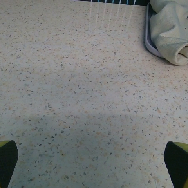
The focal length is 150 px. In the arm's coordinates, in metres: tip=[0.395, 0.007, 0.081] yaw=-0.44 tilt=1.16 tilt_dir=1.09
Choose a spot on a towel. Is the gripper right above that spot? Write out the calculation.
Towel: pixel (176, 37)
Going straight down, the gripper lands at: (84, 174)
Error right in the image ≈ 0.143 m
Error up in the image ≈ 0.197 m
Image right, in the arm's axes = (cos(yaw), sin(yaw)) = (cos(-0.44), sin(-0.44)) = (0.905, -0.426)
Image up, in the arm's axes = (-sin(yaw), cos(yaw)) = (0.426, 0.905)
Move = error right · image right + error up · image up = 0.143 · (0.905, -0.426) + 0.197 · (0.426, 0.905) = (0.213, 0.117) m
New position = tip + move = (0.395, 0.007) + (0.213, 0.117) = (0.608, 0.124) m
Distance to move = √(0.213² + 0.117²) = 0.243 m
Lined up (within 0.02 m)? 0.243 ≥ 0.02, so no
